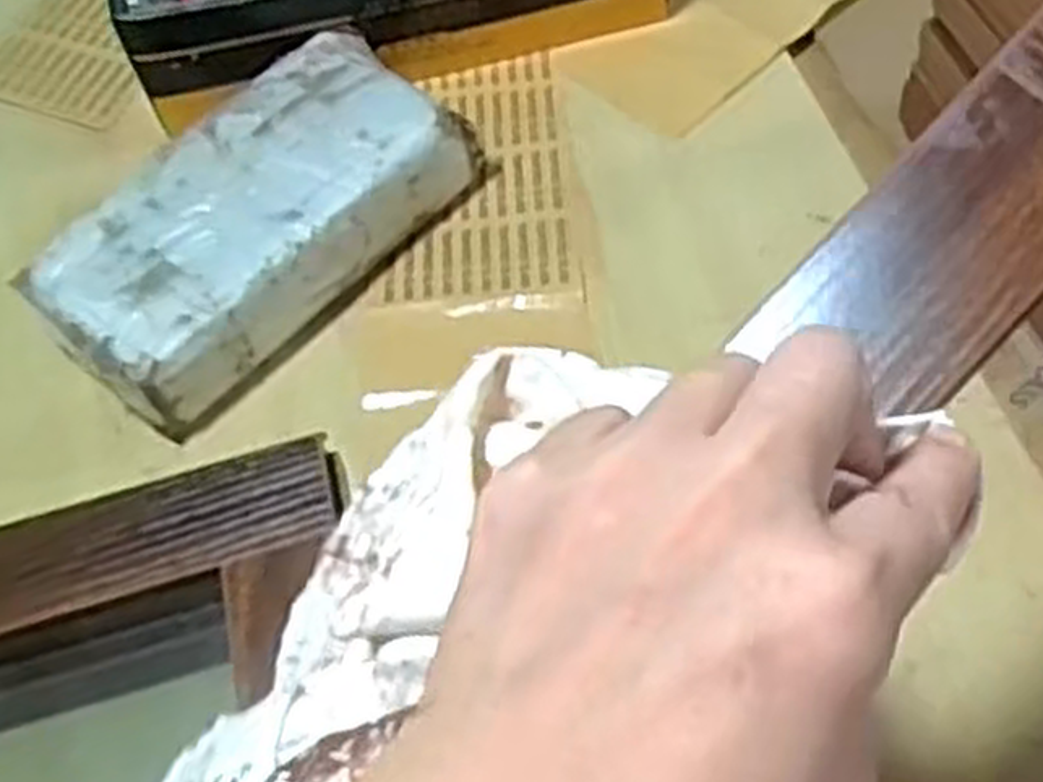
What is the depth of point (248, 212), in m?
0.603
